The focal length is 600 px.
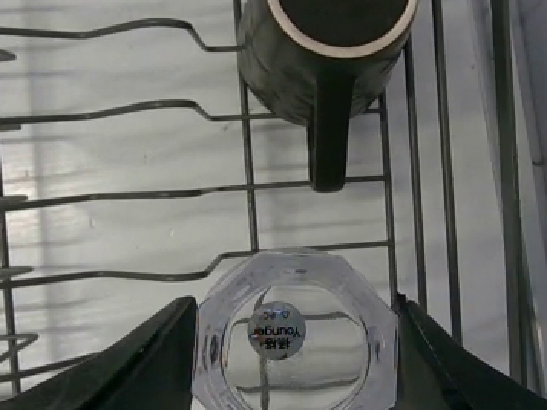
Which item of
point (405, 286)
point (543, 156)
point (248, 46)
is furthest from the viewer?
point (543, 156)

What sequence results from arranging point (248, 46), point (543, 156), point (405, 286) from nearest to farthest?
point (248, 46) < point (405, 286) < point (543, 156)

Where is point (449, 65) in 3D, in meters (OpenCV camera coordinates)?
(0.087, -0.069, 0.295)

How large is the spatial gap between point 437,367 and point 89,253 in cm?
22.5

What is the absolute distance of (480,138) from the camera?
29.4cm

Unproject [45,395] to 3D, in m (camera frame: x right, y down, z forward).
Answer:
(-0.033, 0.028, 0.089)

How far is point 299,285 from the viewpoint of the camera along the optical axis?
0.15m

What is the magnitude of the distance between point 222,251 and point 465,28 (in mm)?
162

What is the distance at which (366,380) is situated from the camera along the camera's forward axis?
0.467 ft

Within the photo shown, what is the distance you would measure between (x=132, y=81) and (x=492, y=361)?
0.22 m

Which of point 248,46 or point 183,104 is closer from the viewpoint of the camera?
point 248,46

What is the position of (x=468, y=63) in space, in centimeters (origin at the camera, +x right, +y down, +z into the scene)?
(9.6, -7.0, 29.5)

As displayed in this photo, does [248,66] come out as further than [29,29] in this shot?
No

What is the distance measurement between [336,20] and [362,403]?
117mm

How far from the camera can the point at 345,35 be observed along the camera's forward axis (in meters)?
0.19

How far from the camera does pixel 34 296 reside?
0.29m

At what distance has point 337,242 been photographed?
289 mm

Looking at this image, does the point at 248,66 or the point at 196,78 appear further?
the point at 196,78

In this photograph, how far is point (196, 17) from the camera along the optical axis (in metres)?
0.29

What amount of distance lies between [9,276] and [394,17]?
0.691 ft

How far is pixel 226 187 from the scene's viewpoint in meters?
0.28

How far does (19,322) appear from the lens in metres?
0.29

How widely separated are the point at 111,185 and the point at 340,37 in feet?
0.48
